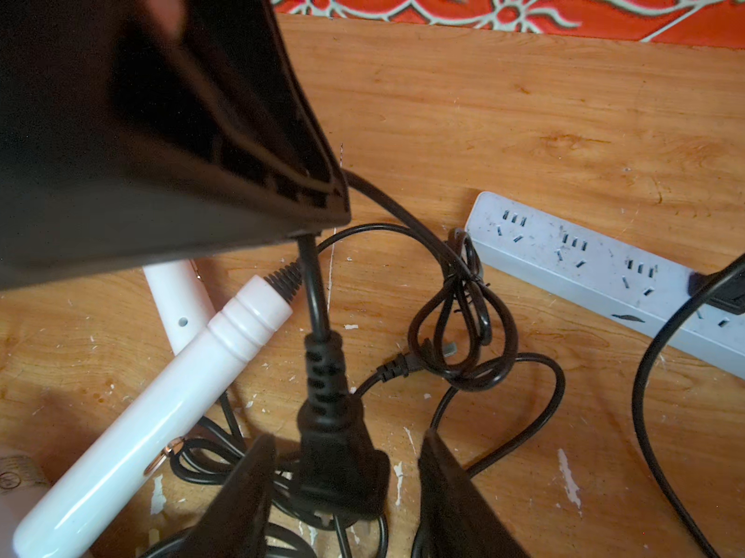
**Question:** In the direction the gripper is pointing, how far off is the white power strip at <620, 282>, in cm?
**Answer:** 12.6cm.

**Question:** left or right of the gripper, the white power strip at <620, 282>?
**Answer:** Right.

